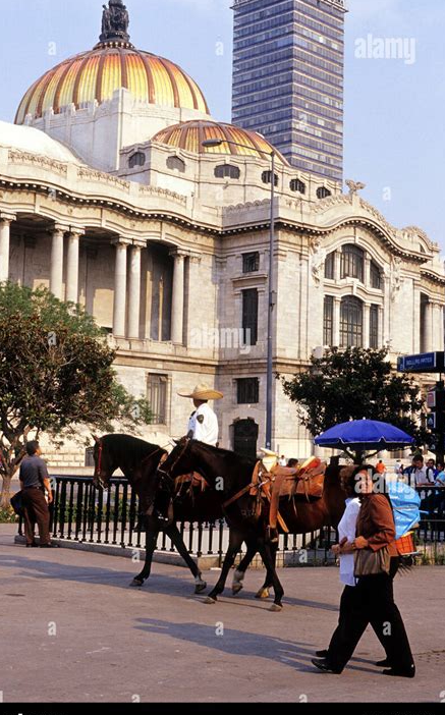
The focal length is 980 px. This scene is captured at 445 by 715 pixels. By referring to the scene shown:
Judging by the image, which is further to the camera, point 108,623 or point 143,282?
point 143,282

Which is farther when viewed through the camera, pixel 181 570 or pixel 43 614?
pixel 181 570

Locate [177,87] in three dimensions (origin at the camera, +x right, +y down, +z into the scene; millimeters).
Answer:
(-3464, -20903, 76156)

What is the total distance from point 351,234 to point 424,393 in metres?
12.0

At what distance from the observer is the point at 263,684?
8284 millimetres

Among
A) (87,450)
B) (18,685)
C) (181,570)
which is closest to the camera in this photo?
(18,685)

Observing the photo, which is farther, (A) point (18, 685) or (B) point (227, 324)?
(B) point (227, 324)

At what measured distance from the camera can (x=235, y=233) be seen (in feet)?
213

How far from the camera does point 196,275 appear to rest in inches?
2548

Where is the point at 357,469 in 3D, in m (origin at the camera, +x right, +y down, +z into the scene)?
(1.62, 1.34, 11.78)

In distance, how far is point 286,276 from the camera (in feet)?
205

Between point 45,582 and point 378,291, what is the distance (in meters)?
58.6

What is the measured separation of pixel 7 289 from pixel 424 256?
1799 inches

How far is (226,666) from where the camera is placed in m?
8.94

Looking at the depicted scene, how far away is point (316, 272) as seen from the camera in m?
64.3

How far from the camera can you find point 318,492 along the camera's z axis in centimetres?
1313

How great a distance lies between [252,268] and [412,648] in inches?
2153

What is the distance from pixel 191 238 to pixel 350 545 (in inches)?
2210

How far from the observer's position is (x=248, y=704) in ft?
24.3

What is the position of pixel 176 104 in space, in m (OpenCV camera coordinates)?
(-3.52, -19.44, 75.64)

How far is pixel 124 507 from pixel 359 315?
2095 inches

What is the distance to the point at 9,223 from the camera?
5503 cm

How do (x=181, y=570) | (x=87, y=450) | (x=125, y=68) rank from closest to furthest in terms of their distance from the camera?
(x=181, y=570), (x=87, y=450), (x=125, y=68)
